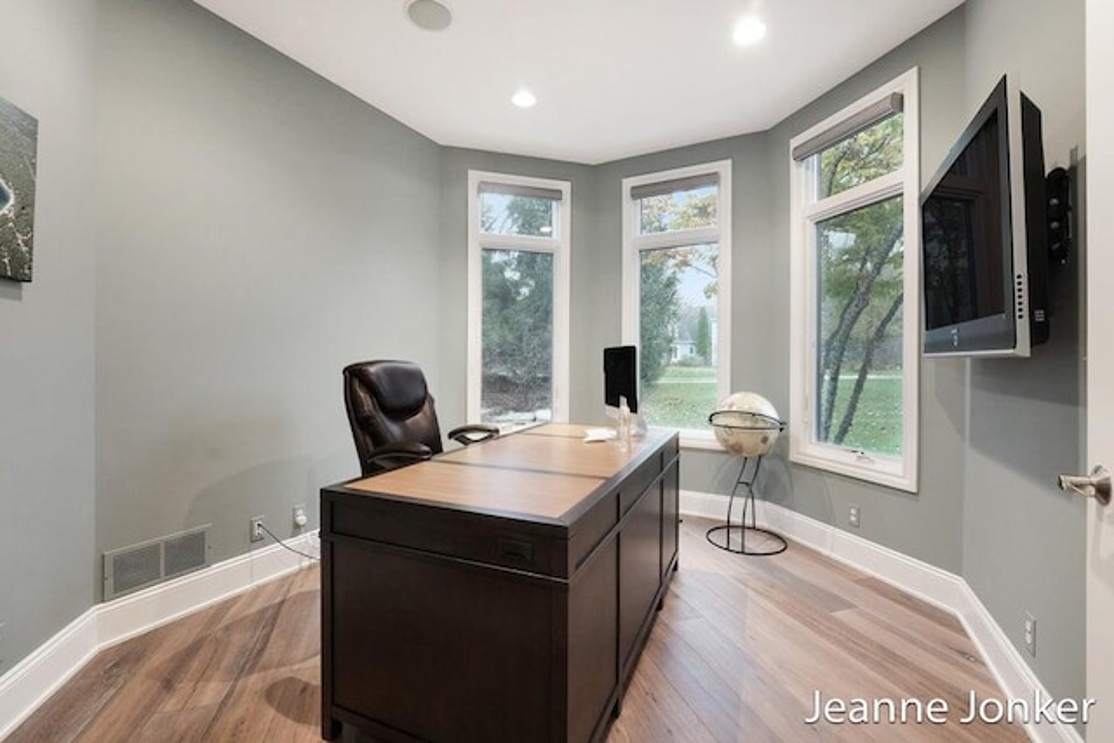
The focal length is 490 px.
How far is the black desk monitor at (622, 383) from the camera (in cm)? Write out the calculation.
Edges: (630, 345), (632, 413)
True span: about 33.7 cm
Span in the image = sqrt((632 - 630)^2 + (413 - 345)^2) = 68 px
Distance = focal length * true span / span in the image = 490 * 33.7 / 68 = 242.8 cm
